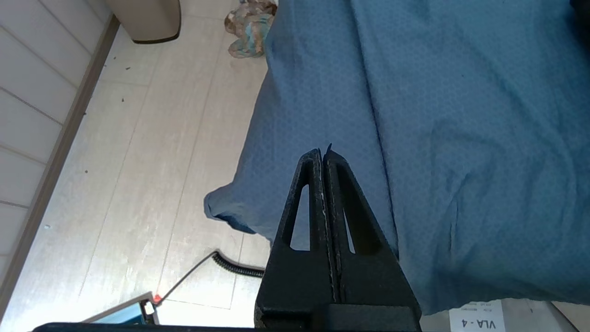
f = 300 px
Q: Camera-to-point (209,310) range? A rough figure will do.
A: 801 mm
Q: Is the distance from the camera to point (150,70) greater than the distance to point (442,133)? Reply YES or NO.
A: YES
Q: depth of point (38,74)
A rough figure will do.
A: 826 mm
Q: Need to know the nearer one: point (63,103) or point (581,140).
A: point (581,140)
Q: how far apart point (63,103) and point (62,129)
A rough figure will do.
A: 82 mm
